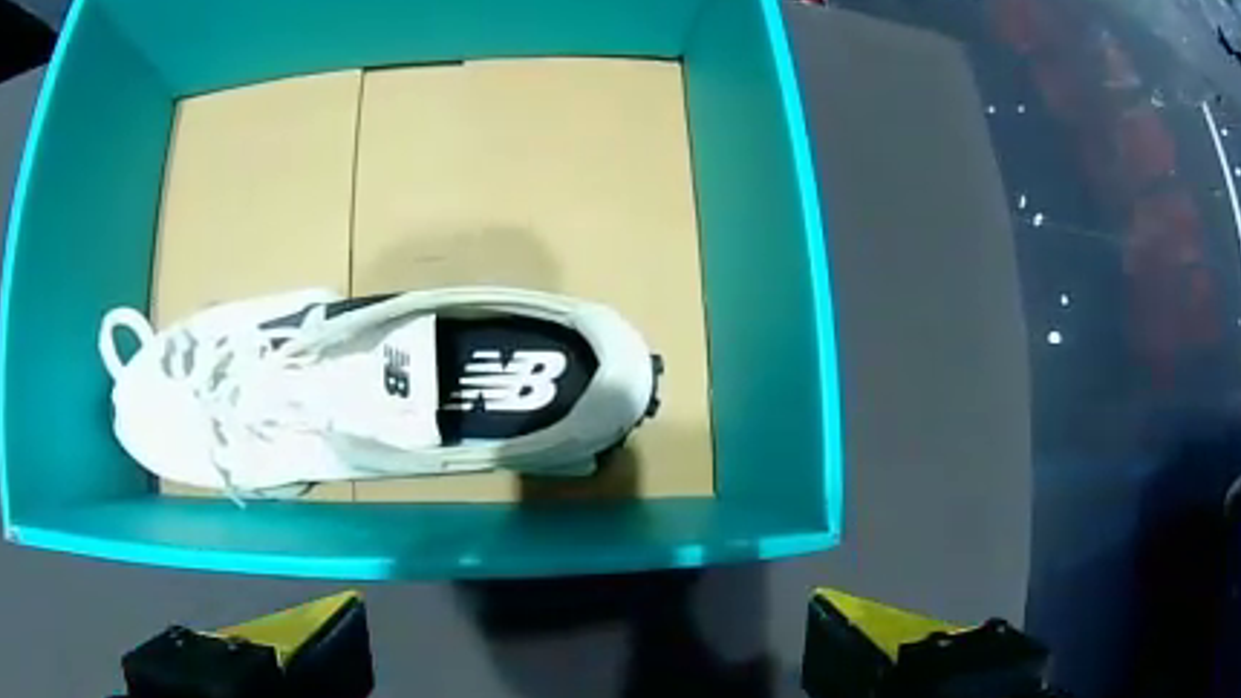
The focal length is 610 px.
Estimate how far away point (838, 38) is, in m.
0.401
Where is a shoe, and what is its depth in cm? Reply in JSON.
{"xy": [281, 396], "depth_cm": 24.0}
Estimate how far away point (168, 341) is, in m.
0.265
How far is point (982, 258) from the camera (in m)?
0.401
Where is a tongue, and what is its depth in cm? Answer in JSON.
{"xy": [396, 376], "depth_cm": 24.0}
